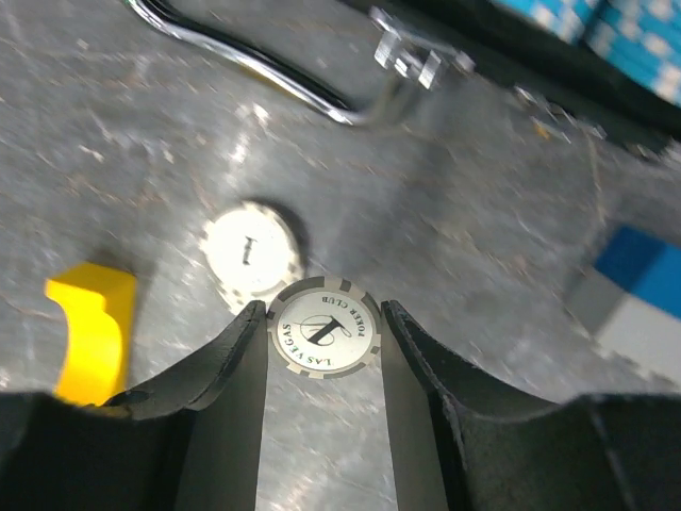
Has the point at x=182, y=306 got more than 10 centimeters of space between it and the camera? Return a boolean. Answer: True
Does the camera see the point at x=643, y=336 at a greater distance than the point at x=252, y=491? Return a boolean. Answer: True
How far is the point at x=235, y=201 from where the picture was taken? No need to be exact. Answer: Its depth is about 19 centimeters.
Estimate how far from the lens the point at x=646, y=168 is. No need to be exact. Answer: Maybe 17 centimeters.
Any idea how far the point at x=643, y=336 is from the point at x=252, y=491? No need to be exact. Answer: Around 13 centimeters, point to point.
